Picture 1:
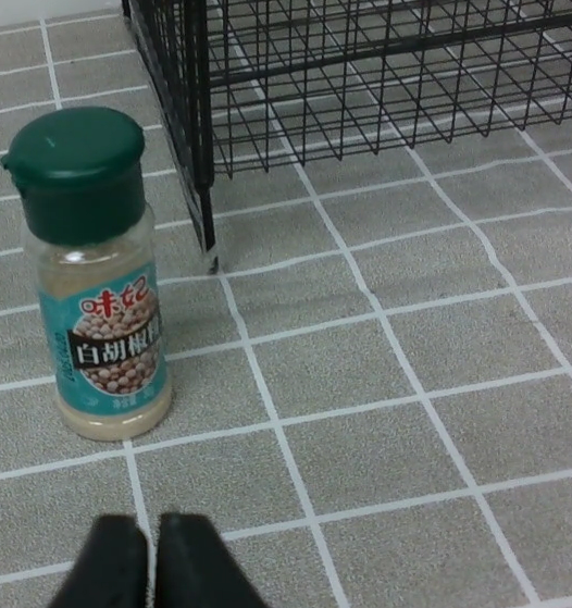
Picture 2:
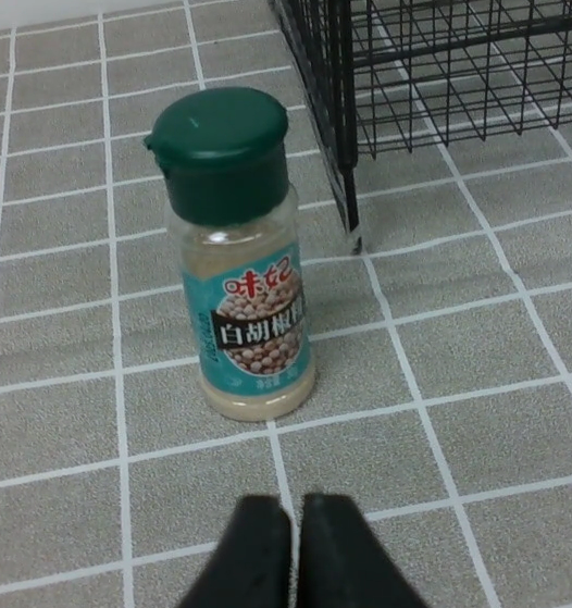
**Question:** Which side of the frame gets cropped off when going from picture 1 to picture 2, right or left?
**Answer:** Right.

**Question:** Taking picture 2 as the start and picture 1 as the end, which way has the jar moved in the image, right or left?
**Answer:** Left.

